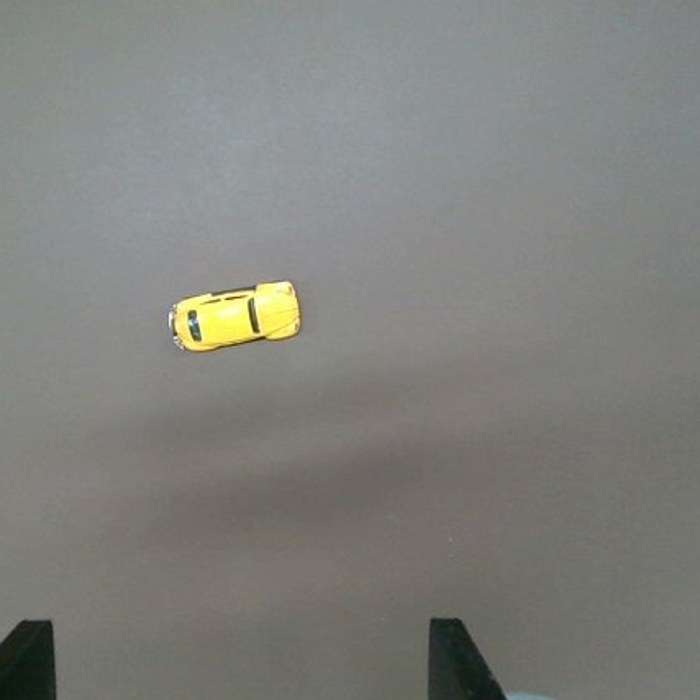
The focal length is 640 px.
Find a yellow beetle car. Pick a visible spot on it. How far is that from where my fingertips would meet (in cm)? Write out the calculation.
Where the fingertips would meet: at (243, 629), depth: about 16.4 cm
Yellow beetle car: at (233, 317), depth: about 52.0 cm
Forward = object depth - fingertip depth = 52.0 - 16.4 = 35.6 cm
Right of the fingertips: about -3.1 cm
Down from the fingertips: about -12.1 cm
Total distance = sqrt(forward^2 + right^2 + down^2) = sqrt(35.6^2 + (-3.1)^2 + (-12.1)^2) = 37.7 cm
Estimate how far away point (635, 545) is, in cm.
60.1
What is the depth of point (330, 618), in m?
0.614
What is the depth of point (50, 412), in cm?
56.7
